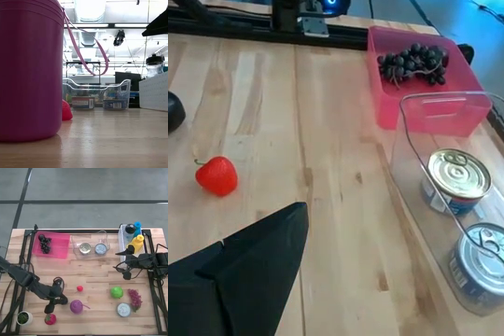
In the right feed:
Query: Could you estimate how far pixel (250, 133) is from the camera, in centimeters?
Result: about 44.8 cm
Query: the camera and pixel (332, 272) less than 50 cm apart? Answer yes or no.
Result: yes
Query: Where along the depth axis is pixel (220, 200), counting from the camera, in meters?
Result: about 0.368 m
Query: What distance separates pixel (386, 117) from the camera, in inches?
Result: about 18.5 in
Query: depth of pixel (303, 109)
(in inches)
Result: about 19.6 in
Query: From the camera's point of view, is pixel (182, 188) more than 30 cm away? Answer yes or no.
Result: yes
